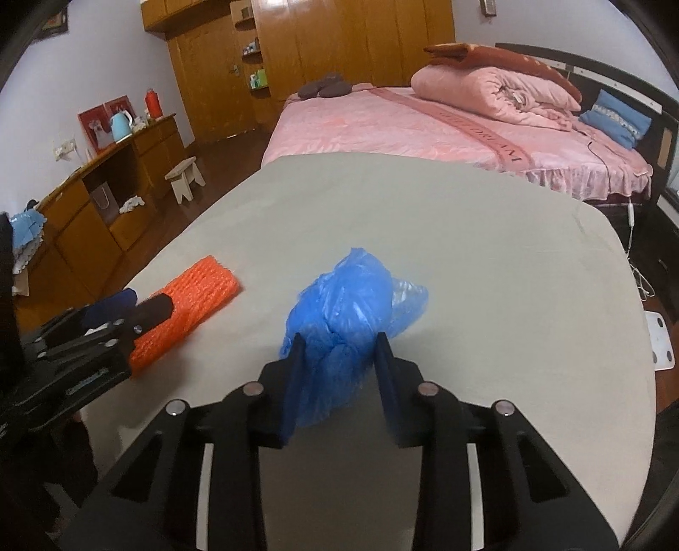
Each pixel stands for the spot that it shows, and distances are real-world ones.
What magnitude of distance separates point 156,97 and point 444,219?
2578mm

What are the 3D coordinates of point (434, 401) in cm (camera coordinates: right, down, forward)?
(2.8, 3.7, 6.9)

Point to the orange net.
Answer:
(191, 301)

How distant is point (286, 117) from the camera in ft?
3.308

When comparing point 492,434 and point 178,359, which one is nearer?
point 492,434

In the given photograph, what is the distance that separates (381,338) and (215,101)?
3855mm

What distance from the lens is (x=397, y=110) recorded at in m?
0.832

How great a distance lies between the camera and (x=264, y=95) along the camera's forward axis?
2457mm

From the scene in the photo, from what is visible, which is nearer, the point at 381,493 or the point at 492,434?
the point at 492,434

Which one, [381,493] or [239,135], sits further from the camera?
[239,135]

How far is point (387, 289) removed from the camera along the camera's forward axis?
0.137 meters

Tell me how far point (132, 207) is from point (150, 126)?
801 millimetres

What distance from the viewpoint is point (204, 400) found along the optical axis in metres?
0.143

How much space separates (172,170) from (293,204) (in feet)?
6.196

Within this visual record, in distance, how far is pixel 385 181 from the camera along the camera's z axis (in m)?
0.303

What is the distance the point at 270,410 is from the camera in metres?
0.069

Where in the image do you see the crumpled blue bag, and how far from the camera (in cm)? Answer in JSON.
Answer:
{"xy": [348, 310], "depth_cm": 12.2}

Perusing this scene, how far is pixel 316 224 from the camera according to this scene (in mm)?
258

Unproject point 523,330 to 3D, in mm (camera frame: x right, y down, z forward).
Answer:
(128, 37, 146)
